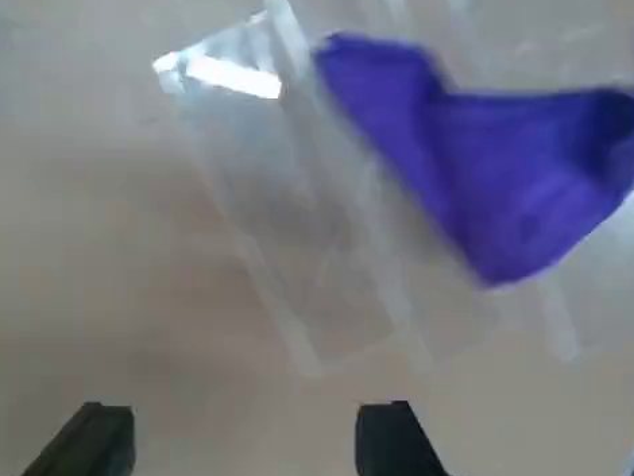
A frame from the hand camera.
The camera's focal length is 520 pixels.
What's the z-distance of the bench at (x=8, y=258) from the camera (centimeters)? 41.3 centimeters
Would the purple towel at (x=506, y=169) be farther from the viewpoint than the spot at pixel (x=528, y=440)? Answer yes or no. no
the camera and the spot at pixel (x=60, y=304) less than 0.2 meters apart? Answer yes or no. no
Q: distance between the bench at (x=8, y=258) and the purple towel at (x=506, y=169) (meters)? 0.383 meters
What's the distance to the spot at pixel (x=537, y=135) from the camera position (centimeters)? 30.3 centimeters
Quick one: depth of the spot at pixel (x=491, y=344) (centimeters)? 52.1 centimeters
